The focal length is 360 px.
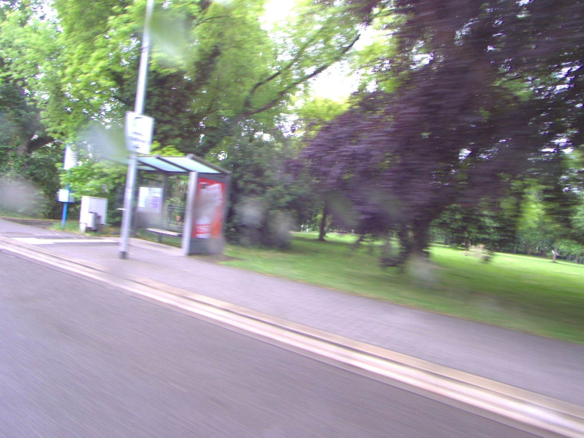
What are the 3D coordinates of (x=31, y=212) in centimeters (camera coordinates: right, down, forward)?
(-1392, -34, 1944)

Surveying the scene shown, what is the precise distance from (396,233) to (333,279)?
9.92 feet

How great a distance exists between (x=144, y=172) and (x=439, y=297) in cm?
1098

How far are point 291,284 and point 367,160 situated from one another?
10.3 ft

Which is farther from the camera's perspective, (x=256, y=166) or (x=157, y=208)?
(x=256, y=166)

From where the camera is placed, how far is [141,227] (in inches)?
611

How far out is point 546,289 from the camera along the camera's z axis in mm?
13544

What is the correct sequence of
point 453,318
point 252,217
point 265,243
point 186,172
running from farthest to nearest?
point 265,243, point 252,217, point 186,172, point 453,318

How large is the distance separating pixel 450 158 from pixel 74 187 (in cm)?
1339

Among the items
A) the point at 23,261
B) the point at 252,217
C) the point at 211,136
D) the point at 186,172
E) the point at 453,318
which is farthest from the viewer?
the point at 211,136

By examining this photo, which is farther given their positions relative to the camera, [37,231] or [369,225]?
[37,231]

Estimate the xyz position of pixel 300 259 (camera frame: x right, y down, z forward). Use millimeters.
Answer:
(337, 1511, 13934)

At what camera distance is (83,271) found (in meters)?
7.55

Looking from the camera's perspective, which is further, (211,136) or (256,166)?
(211,136)

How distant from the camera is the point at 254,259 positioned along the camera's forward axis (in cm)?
1197

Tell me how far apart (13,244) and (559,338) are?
1216 cm

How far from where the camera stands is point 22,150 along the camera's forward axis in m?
19.3

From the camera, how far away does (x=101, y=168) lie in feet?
47.8

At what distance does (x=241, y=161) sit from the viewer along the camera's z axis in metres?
15.4

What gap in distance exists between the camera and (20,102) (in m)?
18.8

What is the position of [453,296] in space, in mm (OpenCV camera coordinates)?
(3965, 1844, 8753)

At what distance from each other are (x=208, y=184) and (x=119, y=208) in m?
6.31

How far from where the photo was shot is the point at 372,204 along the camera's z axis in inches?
294
